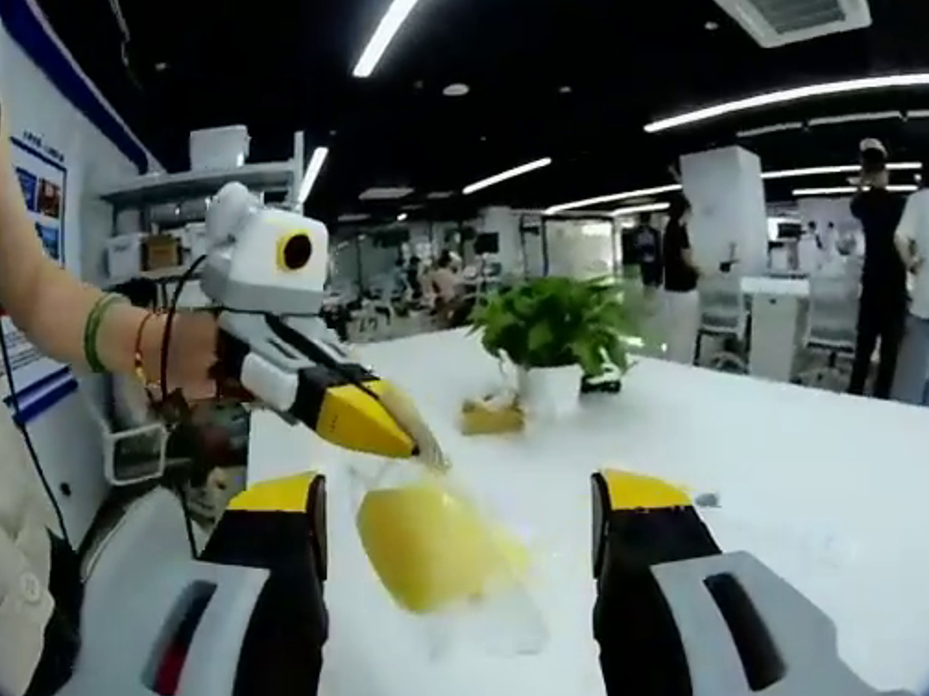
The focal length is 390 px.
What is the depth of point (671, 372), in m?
1.029
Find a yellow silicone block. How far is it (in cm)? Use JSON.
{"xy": [438, 554], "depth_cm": 15.7}
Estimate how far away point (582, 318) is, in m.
0.775
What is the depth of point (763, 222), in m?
4.207
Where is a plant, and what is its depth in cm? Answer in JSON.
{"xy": [553, 322], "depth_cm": 77.9}
